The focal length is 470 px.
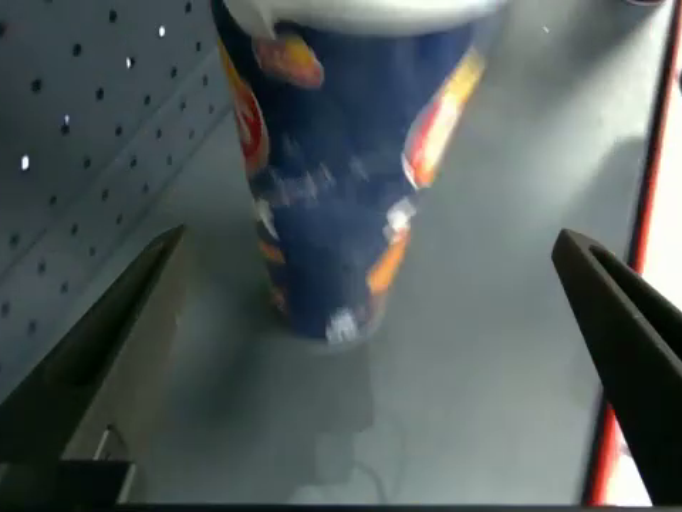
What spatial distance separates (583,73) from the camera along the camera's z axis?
1.259 ft

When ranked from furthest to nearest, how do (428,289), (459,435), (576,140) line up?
(576,140)
(428,289)
(459,435)

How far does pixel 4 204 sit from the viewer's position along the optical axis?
0.672 feet

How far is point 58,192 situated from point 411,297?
194mm

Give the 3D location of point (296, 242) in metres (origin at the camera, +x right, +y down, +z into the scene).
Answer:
(-0.016, -0.005, 0.170)

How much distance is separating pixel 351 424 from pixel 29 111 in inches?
8.12

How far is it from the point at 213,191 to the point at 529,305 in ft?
0.685

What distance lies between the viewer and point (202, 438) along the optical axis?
23.2 centimetres

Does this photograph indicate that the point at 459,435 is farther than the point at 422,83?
Yes

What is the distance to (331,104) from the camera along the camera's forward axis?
114 mm

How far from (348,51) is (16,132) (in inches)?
6.64

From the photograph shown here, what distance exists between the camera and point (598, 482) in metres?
0.230

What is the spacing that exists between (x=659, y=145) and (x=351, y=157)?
1.074ft

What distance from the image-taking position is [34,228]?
0.736ft

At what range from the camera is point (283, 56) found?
0.106m

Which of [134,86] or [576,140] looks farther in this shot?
[576,140]

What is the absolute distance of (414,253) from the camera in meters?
0.291

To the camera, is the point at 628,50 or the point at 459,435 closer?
the point at 459,435

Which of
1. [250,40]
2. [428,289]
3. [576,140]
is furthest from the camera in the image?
[576,140]

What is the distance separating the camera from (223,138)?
332 millimetres

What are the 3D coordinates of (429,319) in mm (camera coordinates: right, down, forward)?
(51, 37, 269)

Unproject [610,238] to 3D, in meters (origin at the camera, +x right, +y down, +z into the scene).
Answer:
(0.173, -0.011, 0.302)

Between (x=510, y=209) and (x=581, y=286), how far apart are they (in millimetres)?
202
